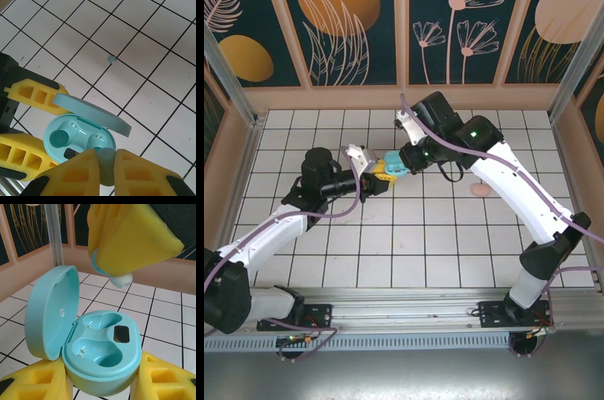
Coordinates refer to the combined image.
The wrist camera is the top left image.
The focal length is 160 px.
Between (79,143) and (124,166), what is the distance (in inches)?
2.45

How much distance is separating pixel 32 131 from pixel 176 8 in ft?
1.690

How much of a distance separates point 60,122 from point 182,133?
1.090 ft

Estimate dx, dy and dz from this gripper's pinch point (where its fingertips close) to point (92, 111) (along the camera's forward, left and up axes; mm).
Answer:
(4, 8, 27)

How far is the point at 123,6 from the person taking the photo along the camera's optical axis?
1.530ft

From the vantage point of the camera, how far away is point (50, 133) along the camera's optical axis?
127mm

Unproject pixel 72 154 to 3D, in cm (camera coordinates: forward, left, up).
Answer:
(12.4, 2.0, -4.4)

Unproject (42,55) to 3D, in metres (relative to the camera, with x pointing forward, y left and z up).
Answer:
(0.473, 0.161, 0.123)

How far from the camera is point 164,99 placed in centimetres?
38.9

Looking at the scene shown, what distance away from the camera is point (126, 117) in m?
0.394

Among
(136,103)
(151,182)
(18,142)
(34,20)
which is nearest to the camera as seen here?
(151,182)

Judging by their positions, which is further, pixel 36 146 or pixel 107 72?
pixel 107 72

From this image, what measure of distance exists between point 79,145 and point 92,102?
29.2 centimetres

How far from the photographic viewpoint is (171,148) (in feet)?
1.186

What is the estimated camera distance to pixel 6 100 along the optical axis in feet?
0.513

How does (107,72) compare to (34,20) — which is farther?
(34,20)

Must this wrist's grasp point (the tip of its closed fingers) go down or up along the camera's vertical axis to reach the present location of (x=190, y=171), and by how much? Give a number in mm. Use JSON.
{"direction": "down", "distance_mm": 128}

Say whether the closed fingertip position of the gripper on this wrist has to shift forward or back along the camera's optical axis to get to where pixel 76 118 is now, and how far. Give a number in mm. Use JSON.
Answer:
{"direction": "forward", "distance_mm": 38}

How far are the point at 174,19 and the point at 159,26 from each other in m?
0.046

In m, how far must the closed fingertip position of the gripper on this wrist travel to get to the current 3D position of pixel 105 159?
0.009

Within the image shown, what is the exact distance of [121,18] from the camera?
1.506 feet

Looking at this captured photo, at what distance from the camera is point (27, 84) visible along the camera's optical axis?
0.412ft

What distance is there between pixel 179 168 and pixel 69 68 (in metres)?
0.367

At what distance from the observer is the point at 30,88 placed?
0.421 ft

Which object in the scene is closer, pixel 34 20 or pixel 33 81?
pixel 33 81

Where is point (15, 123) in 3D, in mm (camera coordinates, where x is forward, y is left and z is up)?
(438, 221, -70)

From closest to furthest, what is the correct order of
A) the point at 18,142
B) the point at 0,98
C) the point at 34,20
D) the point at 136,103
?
the point at 18,142, the point at 0,98, the point at 136,103, the point at 34,20
